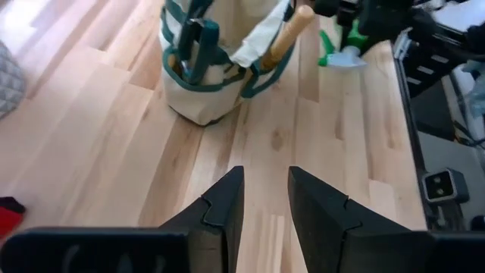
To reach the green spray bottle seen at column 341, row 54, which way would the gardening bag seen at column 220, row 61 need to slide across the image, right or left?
right
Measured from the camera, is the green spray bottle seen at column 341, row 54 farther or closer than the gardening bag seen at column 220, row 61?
farther
